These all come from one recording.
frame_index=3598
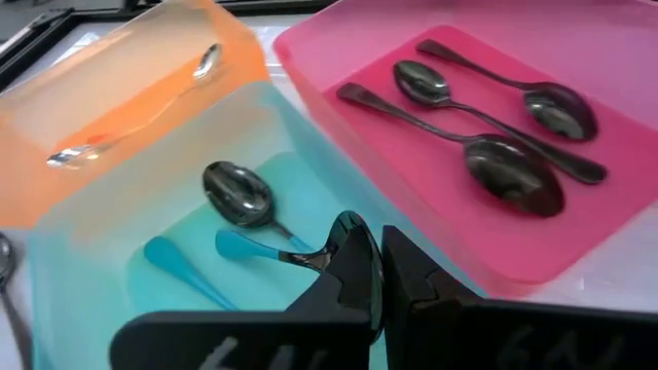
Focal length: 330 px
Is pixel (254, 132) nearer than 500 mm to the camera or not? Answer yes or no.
Yes
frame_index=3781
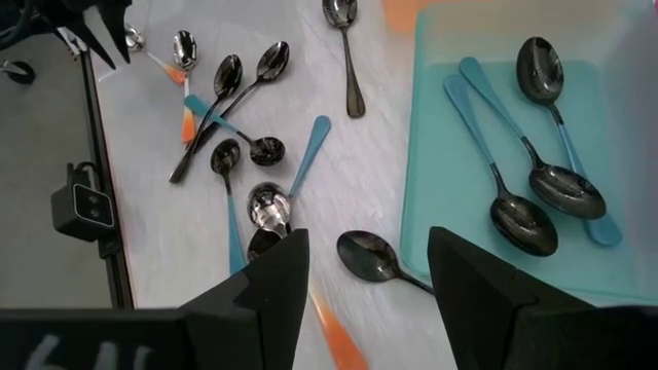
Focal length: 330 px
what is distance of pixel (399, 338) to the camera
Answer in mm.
262
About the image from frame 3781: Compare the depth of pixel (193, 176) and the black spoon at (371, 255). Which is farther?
pixel (193, 176)
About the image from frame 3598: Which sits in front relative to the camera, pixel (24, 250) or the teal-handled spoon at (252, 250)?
teal-handled spoon at (252, 250)
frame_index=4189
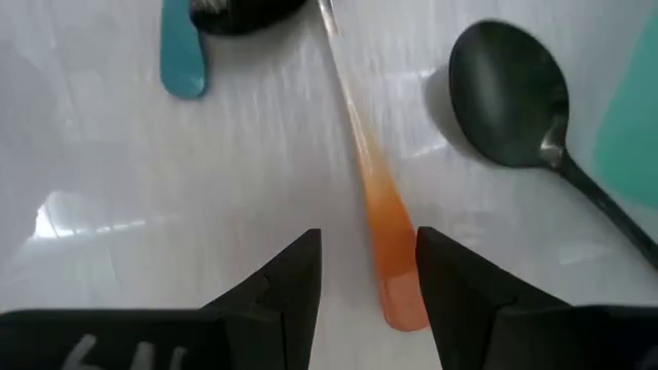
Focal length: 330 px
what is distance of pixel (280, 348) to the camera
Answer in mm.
56
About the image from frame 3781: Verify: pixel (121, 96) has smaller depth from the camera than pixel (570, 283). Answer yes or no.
No
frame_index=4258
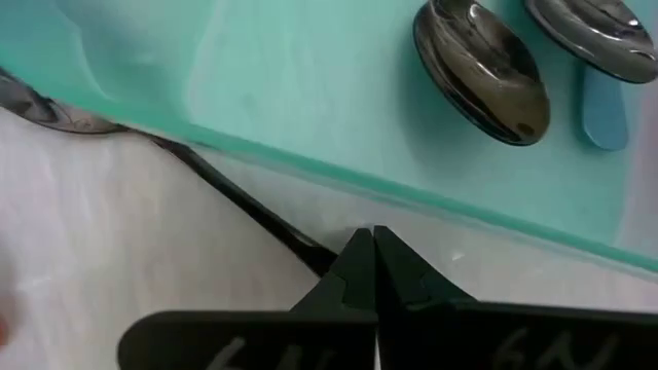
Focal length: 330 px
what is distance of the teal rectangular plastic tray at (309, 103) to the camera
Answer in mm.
112
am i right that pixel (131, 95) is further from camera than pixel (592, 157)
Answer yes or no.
No
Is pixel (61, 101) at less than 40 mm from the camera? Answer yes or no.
No
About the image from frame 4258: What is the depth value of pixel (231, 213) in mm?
106
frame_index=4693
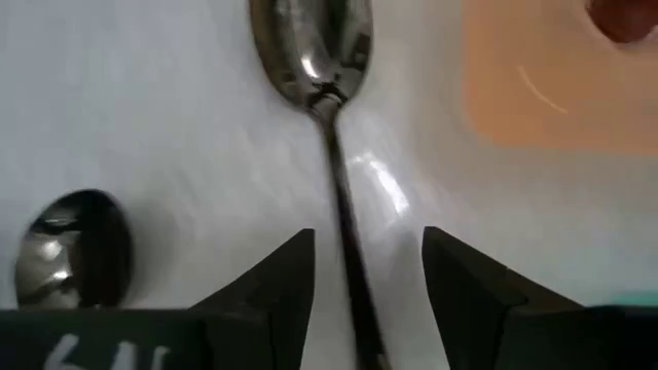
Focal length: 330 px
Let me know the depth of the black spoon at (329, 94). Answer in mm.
124
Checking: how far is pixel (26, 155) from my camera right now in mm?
123
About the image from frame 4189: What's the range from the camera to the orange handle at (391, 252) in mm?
123
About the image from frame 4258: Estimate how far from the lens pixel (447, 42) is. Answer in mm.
106
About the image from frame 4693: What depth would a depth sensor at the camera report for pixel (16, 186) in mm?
121
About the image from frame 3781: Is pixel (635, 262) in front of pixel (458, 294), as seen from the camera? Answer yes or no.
No
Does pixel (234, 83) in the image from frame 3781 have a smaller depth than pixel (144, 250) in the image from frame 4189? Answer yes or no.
No
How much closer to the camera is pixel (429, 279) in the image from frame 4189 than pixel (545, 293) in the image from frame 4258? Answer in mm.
31
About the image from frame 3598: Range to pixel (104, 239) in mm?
254
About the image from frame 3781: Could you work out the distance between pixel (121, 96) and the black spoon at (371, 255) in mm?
409
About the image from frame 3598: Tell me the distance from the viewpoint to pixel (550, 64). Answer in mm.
262
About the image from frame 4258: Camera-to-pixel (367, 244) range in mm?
91
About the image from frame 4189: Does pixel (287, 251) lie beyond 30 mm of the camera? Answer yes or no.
Yes
